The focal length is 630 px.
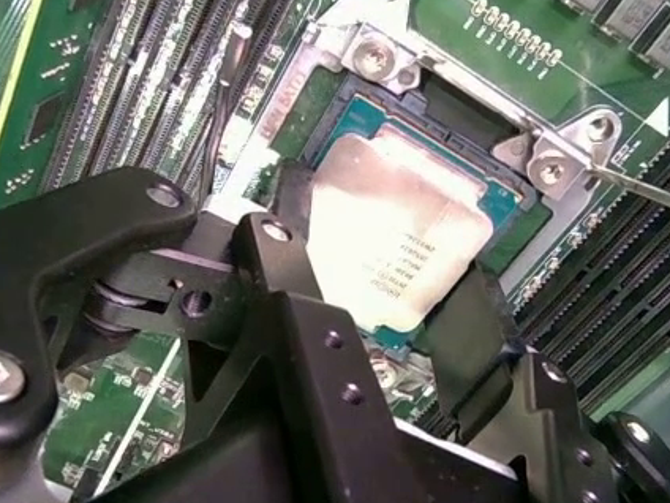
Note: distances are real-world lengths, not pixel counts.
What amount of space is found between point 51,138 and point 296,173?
0.056 meters

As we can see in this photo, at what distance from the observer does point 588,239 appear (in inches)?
6.08

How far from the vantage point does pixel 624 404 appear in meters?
0.176

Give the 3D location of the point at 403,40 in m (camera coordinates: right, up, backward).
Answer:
(0.015, 0.044, -0.134)

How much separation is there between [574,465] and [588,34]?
3.55 inches

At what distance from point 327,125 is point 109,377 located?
10.5cm

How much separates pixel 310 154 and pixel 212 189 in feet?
0.086

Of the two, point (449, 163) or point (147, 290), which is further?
point (449, 163)

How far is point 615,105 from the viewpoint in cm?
14.0

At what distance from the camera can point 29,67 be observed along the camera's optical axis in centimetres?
11.4

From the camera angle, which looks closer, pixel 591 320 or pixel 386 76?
pixel 386 76

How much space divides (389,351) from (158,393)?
2.90 inches

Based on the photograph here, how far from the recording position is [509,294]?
16.3 cm

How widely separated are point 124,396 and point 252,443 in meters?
0.133

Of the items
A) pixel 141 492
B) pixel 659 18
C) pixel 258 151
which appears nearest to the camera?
pixel 141 492

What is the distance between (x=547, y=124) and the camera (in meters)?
0.142

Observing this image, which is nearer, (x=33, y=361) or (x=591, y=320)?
(x=33, y=361)

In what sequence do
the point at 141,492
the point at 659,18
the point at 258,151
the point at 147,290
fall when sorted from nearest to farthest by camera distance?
1. the point at 141,492
2. the point at 147,290
3. the point at 659,18
4. the point at 258,151

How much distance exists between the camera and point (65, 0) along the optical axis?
114mm

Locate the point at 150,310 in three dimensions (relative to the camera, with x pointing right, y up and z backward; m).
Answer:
(-0.031, -0.010, -0.106)

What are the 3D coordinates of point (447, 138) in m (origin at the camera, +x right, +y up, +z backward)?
(0.025, 0.025, -0.142)

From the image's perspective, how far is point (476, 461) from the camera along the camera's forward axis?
0.091 metres

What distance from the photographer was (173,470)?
6.6cm
